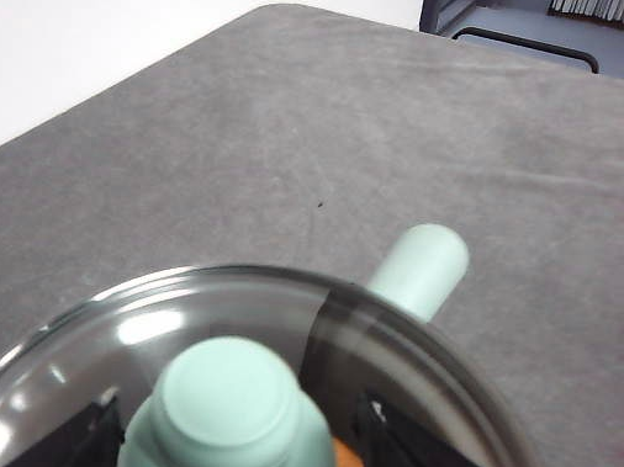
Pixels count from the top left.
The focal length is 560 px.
sideways offset of the mint-green knob seen at (227, 447) from fingertips: Left by 3 millimetres
